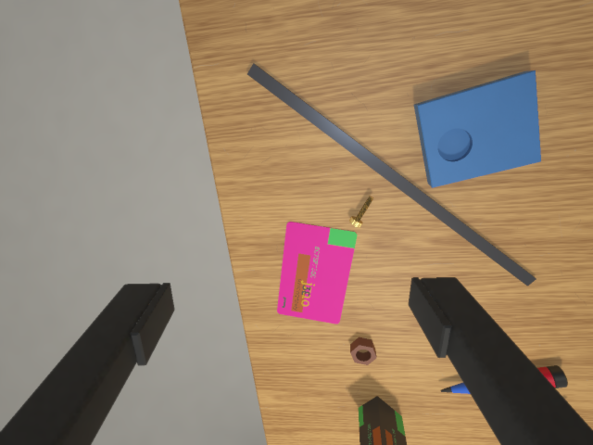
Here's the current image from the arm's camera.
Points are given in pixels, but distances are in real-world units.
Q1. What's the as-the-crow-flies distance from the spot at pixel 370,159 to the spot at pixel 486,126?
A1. 7.2 cm

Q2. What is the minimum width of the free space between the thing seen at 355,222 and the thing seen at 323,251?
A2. 0.7 cm

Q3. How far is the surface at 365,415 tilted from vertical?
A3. 0°

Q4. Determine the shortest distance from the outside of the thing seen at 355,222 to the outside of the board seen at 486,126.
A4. 3.8 cm

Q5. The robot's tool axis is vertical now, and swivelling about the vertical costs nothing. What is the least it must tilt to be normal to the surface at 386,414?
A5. 90°

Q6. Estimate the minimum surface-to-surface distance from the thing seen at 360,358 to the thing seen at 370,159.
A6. 11.3 cm

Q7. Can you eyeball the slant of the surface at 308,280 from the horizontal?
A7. 0°

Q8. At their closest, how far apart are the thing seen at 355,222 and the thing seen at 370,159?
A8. 1.5 cm

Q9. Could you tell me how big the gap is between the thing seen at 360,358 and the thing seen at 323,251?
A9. 2.2 cm

